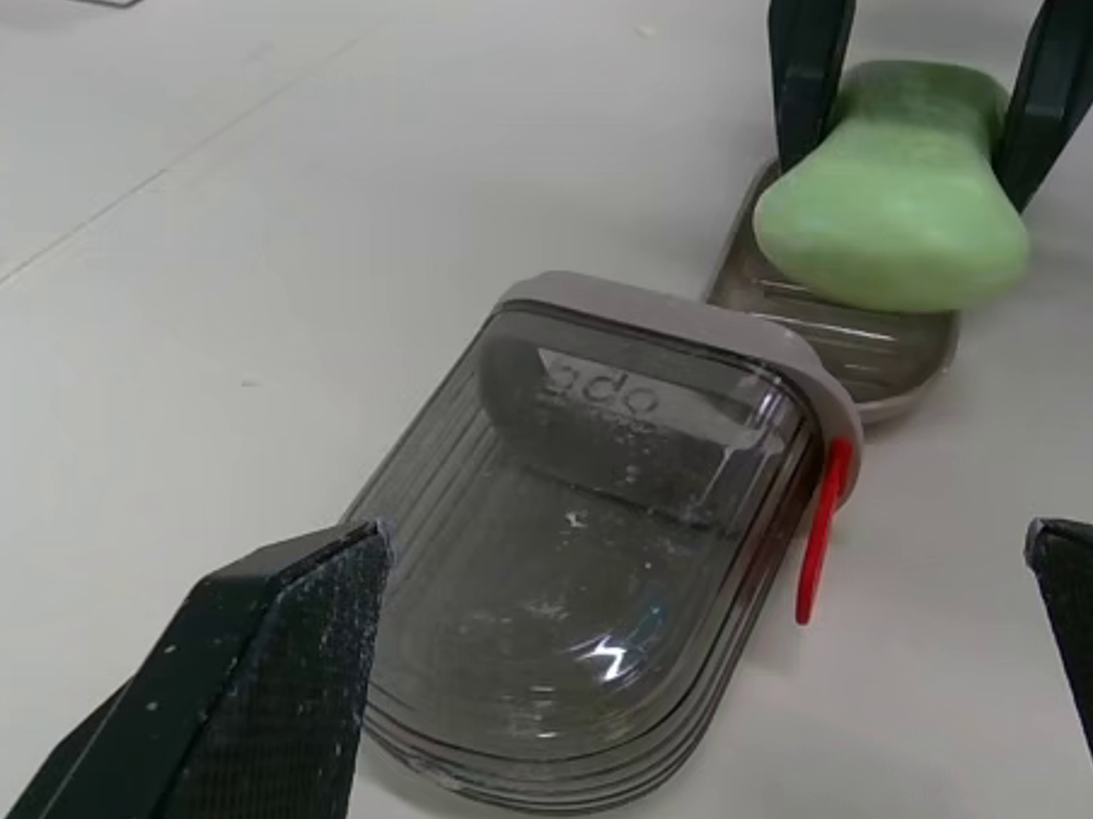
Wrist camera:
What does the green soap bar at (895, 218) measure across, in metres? About 0.046 metres across.
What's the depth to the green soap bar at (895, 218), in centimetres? 19.0 centimetres.
